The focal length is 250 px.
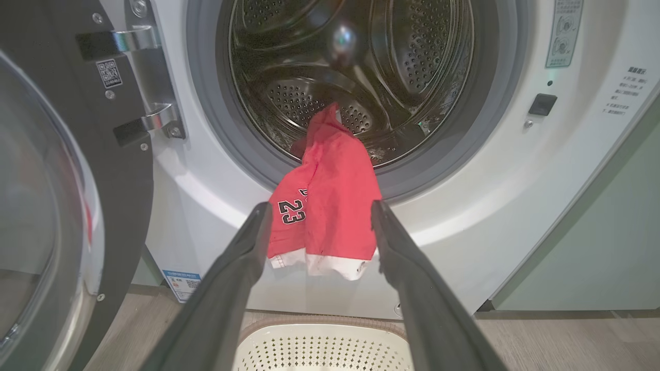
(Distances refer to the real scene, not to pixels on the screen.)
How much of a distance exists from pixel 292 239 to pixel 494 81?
308 mm

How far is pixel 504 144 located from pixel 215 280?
1.076 feet

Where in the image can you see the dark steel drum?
(402,56)

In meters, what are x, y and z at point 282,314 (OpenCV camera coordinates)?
(-0.094, 0.285, 0.530)

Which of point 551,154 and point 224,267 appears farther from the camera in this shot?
point 551,154

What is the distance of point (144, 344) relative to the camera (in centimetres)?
48.7

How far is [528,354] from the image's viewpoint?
500mm

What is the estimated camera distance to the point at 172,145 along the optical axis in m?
0.31

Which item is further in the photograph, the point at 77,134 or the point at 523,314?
the point at 523,314

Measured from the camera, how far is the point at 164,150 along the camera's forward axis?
0.30 metres

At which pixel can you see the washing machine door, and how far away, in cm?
(62,206), 18.9 cm

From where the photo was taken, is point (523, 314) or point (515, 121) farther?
point (523, 314)

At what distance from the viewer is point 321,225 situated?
324 mm

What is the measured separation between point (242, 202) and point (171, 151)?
0.11m

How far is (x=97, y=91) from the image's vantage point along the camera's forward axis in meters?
0.20

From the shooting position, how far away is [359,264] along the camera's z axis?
291mm

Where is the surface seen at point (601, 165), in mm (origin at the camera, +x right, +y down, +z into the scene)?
(341, -16, 299)

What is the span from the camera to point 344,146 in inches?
14.16

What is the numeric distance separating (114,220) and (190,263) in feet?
0.74
